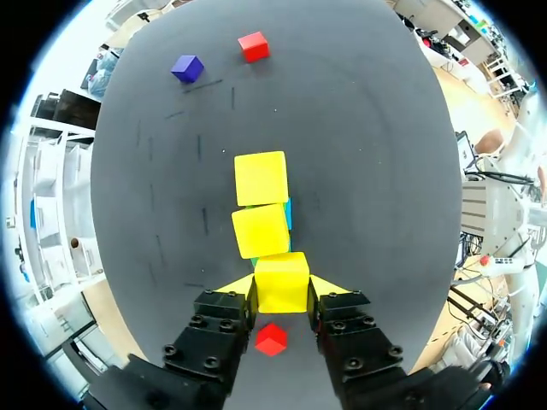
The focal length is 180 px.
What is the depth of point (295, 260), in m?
0.108
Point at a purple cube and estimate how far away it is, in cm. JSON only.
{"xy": [186, 68], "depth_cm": 15.4}
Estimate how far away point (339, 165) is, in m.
0.186
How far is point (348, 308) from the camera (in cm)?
6.5
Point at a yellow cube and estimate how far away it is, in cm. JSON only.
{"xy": [261, 172], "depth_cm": 10.3}
